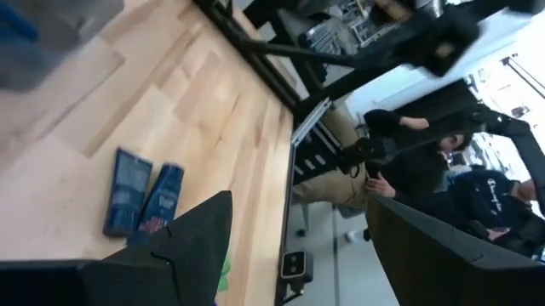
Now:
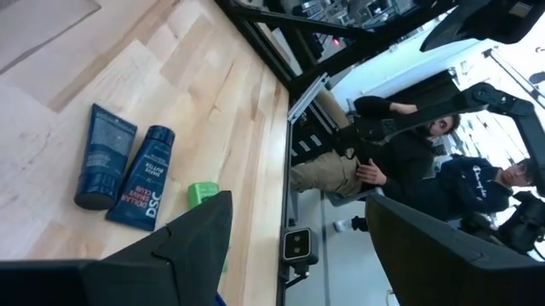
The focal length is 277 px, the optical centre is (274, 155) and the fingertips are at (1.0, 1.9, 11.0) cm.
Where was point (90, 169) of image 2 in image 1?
[115, 205]
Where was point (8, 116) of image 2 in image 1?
[53, 166]
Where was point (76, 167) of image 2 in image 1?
[104, 203]
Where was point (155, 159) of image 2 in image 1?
[167, 193]
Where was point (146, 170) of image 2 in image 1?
[160, 203]
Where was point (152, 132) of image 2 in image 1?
[164, 170]
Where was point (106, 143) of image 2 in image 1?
[127, 182]
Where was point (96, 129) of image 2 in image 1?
[120, 171]
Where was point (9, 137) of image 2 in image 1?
[53, 182]
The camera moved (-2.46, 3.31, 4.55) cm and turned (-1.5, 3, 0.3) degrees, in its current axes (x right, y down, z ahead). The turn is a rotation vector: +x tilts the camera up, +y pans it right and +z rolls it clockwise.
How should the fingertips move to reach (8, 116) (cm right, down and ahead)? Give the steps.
Same point in image 1: (53, 166)
Lens distortion: small
Corrected for the turn = (53, 166) rotated by (1.5, -3, -0.3) degrees = (28, 160)
Disparity in y = 160 − 116 = 44 px
Pixels from centre = 160 − 155 = 5 px
Depth = (focal length × move down − pixels from centre × move ahead) ÷ disparity = (277 × 3.31 − 5 × 4.55) ÷ 44 = (916.87 − 22.75) ÷ 44 = 894.12 ÷ 44 = 20.3 cm
Right of the camera ≈ -19.8 cm
Down from the camera ≈ -2.9 cm
From the fingertips = (right, down, depth) − fingertips = (-19.8, -2.9, 20.3) − (1.0, 1.9, 11.0) = (-20.8, -4.8, 9.3) cm
Between the fingers? no
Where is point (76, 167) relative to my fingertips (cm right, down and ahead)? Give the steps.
Same point in image 1: (104, 203)
Lens distortion: small
Corrected for the turn = (104, 203) rotated by (1.5, -3, -0.3) degrees = (84, 198)
Disparity in y = 198 − 167 = 31 px
Pixels from centre = 198 − 155 = 43 px
Depth = (focal length × move down − pixels from centre × move ahead) ÷ disparity = (277 × 3.31 − 43 × 4.55) ÷ 31 = (916.87 − 195.65) ÷ 31 = 721.22 ÷ 31 = 23.3 cm
Right of the camera ≈ -16.9 cm
Down from the camera ≈ 1.0 cm
From the fingertips = (right, down, depth) − fingertips = (-16.9, 1.0, 23.3) − (1.0, 1.9, 11.0) = (-17.9, -0.9, 12.3) cm
Between the fingers? no
